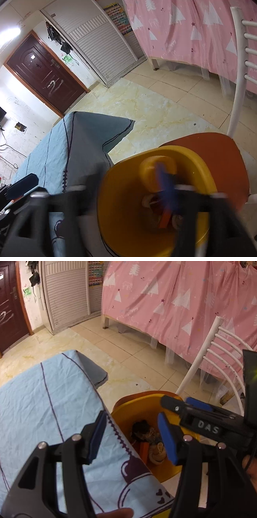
[INFO] estimated depth of the pink curtain at x=189, y=300: 783 mm
[INFO] depth at the point at x=94, y=301: 1780 mm
[INFO] the point at x=118, y=346-the light blue cloth at x=31, y=409 closer to camera: the light blue cloth at x=31, y=409
[INFO] depth of the beige scrap at x=158, y=455: 367 mm
[INFO] distance camera to the white chair at x=209, y=350: 376 mm
[INFO] distance camera to the black crumpled wad at x=142, y=428: 412 mm
[INFO] the yellow bin at x=130, y=407 depth estimate: 319 mm
